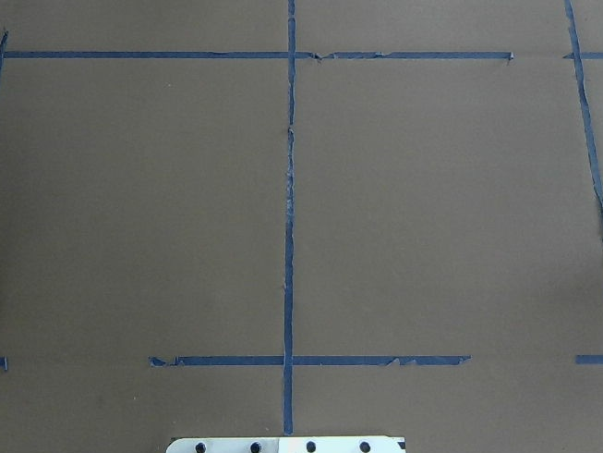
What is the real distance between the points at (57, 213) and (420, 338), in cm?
47.9
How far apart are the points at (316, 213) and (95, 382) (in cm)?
32.7
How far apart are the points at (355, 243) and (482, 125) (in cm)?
23.8
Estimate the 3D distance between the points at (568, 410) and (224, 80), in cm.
58.9
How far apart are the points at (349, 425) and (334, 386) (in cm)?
4.4
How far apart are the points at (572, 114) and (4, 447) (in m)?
0.807
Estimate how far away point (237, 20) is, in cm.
91.6
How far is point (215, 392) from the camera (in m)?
0.740
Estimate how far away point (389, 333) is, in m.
0.766
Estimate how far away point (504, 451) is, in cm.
72.5
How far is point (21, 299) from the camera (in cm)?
77.6
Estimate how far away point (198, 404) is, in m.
0.738
